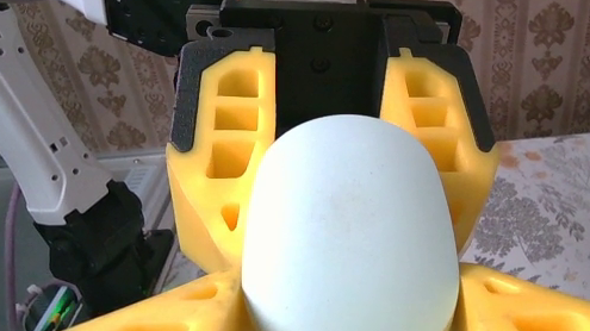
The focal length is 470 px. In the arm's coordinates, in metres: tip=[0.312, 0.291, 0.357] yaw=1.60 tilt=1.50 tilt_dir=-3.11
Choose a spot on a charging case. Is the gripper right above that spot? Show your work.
Charging case: at (348, 238)
Where the gripper would land: (351, 289)
Error right in the picture ≈ 0.001 m
Error up in the picture ≈ -0.006 m (measured in the arm's xy plane; from this camera angle, the point appears above the landing spot)
Picture right, in the arm's axes = (cos(yaw), sin(yaw)) = (cos(1.60), sin(1.60)) = (-0.029, 1.000)
Picture up, in the arm's axes = (-sin(yaw), cos(yaw)) = (-1.000, -0.029)
Move = error right · picture right + error up · picture up = 0.001 · (-0.029, 1.000) + (-0.006) · (-1.000, -0.029) = (0.006, 0.001) m
New position = tip + move = (0.312, 0.291) + (0.006, 0.001) = (0.318, 0.292) m
Distance to move = √(0.006² + 0.001²) = 0.006 m
Lined up (within 0.02 m)? 0.006 < 0.02, so yes
